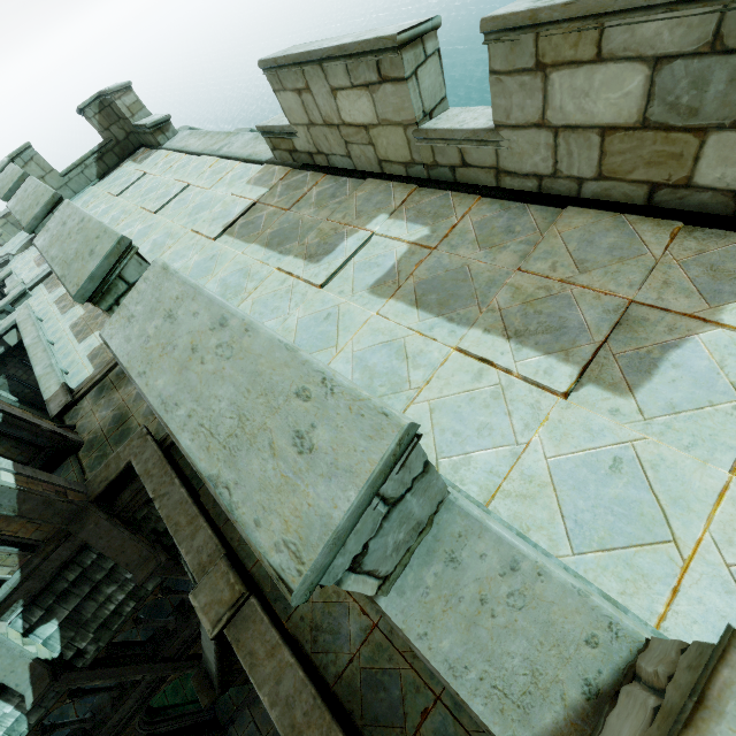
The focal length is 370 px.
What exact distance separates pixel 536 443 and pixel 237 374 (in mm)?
1811

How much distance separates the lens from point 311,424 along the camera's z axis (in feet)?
4.22

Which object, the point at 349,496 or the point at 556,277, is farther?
the point at 556,277

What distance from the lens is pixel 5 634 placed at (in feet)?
28.6

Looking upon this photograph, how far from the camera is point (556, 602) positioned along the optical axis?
1.40m

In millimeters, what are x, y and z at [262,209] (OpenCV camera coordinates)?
(-1580, -2375, 5527)

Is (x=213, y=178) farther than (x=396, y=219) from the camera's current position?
Yes

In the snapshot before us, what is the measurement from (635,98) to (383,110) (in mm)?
2388

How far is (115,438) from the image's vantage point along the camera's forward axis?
36.5 ft

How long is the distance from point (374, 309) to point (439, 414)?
4.31 ft

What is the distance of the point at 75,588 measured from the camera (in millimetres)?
9359

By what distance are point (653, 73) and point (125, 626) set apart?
14.7m

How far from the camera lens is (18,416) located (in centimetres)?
1009

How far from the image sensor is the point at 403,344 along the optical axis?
3.10 metres

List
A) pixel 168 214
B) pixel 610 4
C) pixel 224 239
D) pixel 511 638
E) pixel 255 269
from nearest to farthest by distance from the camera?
pixel 511 638 < pixel 610 4 < pixel 255 269 < pixel 224 239 < pixel 168 214

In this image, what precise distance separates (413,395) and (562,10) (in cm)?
271

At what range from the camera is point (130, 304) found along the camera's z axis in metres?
2.34

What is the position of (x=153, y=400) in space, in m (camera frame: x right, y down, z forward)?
(-1.05, 0.16, 1.80)

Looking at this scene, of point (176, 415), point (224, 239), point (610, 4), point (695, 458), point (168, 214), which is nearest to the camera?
point (176, 415)

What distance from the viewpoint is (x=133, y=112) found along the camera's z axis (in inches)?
378

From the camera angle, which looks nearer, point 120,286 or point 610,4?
point 610,4

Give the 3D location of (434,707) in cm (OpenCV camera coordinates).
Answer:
(96, 494, 535)

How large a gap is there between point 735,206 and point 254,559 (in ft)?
28.3
